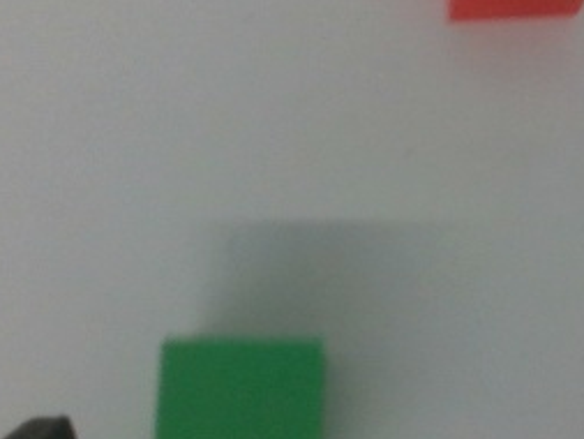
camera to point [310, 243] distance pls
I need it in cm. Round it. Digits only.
38
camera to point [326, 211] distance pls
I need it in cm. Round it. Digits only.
38
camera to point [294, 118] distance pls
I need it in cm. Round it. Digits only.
39
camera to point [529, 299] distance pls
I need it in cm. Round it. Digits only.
37
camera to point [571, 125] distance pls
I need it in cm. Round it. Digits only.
38
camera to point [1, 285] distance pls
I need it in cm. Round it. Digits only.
38
